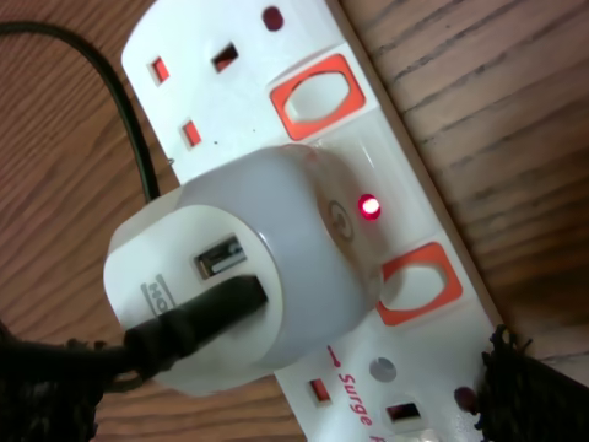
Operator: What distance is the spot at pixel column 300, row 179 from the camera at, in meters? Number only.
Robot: 0.080
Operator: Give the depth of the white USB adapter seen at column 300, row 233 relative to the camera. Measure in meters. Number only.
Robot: 0.076
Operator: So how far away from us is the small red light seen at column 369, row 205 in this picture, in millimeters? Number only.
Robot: 102
